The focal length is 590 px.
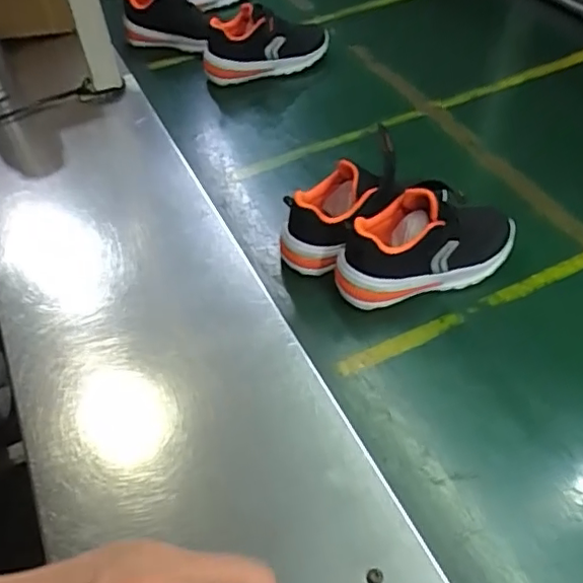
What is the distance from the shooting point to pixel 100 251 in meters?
0.783

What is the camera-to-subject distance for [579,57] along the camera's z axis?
0.988 metres

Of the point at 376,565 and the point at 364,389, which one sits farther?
the point at 364,389

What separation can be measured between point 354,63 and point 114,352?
594 mm

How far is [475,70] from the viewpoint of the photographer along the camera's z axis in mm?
1279

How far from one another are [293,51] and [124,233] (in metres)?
0.453

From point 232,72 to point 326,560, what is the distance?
0.764 metres

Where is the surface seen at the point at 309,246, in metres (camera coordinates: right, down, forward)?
(0.020, -0.050, 0.663)

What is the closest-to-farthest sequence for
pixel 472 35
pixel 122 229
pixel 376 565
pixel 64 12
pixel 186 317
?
pixel 376 565 → pixel 186 317 → pixel 122 229 → pixel 64 12 → pixel 472 35

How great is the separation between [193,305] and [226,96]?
18.95 inches

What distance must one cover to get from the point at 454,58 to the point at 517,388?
2.931ft

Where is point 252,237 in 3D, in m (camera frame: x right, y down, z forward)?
(-0.049, -0.069, 0.751)

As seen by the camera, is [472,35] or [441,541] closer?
[441,541]

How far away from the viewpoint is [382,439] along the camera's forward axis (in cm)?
55.1

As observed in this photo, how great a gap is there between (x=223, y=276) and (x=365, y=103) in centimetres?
40.8

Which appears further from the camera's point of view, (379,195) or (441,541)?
(379,195)

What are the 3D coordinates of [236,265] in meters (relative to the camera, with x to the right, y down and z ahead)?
(-0.060, -0.029, 0.653)

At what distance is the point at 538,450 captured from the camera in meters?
0.560

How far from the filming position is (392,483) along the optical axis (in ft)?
1.704

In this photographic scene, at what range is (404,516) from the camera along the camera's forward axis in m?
0.480

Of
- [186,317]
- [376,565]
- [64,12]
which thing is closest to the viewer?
[376,565]

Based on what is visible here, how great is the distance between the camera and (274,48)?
3.190 ft

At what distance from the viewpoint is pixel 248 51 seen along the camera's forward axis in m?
0.977
